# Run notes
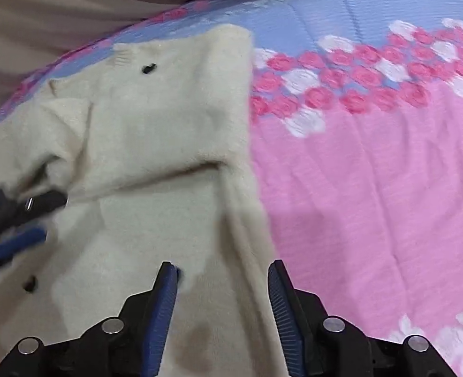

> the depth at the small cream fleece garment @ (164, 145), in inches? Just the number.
10.2
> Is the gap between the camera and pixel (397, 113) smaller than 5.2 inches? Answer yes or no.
No
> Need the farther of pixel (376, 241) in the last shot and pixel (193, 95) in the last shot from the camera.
pixel (193, 95) in the last shot
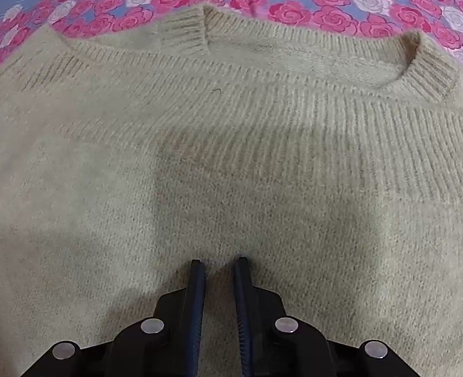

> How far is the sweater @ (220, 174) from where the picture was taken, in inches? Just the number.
5.2
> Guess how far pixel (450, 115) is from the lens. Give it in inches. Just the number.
5.4
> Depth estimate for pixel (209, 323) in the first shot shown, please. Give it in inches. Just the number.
7.1
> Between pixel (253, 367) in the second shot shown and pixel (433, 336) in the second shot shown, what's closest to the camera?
pixel (253, 367) in the second shot shown
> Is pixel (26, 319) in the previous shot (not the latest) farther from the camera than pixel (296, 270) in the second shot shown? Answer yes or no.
Yes
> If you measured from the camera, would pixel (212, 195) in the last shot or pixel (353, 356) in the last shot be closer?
pixel (353, 356) in the last shot
